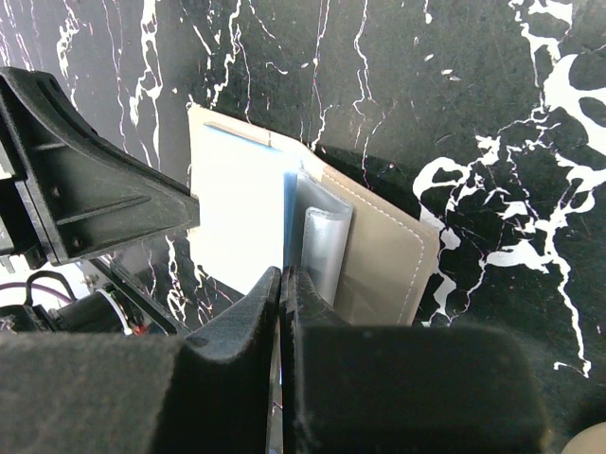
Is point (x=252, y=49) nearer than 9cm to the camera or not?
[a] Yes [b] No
[b]
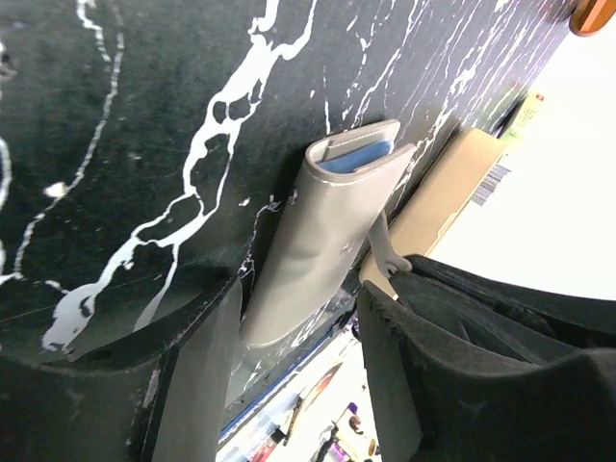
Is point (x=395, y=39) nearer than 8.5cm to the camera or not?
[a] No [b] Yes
[a]
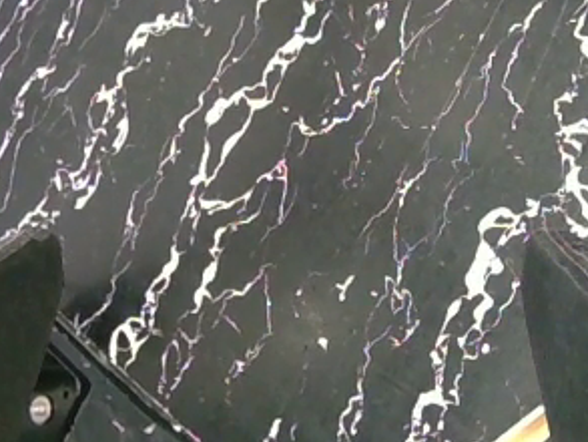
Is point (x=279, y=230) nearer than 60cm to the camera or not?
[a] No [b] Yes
[b]
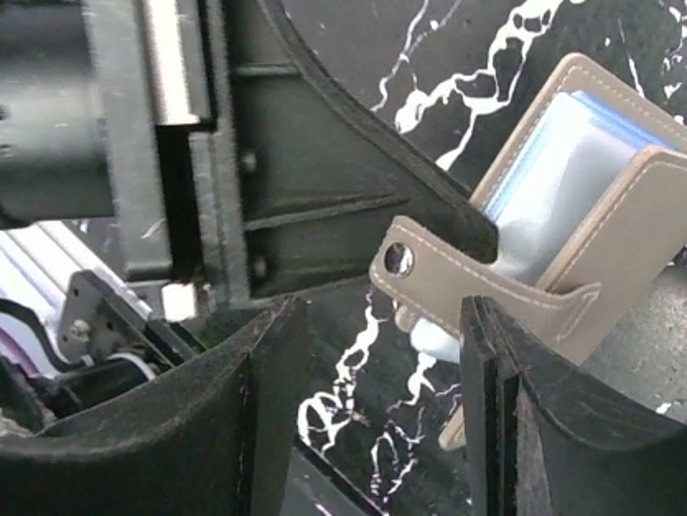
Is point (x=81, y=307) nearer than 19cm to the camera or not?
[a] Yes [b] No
[b]
